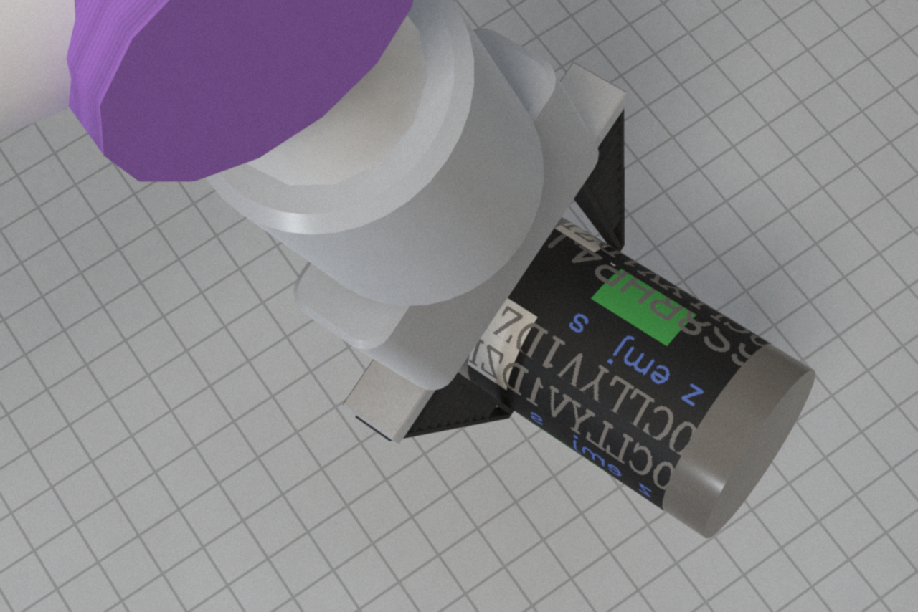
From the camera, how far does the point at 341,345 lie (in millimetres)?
705

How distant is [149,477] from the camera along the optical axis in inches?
27.00

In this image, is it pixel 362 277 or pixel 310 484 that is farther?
pixel 310 484

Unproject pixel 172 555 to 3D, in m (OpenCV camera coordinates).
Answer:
(-0.120, 0.104, 0.673)

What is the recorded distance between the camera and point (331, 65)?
242 mm

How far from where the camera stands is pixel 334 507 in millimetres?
679

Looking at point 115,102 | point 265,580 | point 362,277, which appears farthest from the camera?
point 265,580

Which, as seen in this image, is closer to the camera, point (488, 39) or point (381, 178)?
point (381, 178)

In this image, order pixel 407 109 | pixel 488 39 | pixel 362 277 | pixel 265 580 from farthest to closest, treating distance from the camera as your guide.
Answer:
pixel 265 580, pixel 488 39, pixel 362 277, pixel 407 109

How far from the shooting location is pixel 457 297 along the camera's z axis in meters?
0.383

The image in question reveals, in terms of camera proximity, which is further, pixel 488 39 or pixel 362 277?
pixel 488 39

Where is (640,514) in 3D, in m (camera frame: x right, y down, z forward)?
(0.076, 0.087, 0.675)

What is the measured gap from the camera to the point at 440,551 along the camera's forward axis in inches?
26.42

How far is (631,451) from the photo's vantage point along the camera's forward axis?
476mm

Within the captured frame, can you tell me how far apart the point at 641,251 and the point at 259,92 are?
495 millimetres

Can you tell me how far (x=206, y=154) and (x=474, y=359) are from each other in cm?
26.5

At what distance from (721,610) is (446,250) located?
37.7 centimetres

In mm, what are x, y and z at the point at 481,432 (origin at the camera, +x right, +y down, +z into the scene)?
(10, 54, 689)

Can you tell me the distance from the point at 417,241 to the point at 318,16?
0.091 meters

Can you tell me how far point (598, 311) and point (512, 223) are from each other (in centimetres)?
14.4

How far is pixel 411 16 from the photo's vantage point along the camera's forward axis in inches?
11.82

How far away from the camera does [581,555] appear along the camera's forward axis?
26.33 inches

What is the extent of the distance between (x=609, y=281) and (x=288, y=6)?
0.276 m
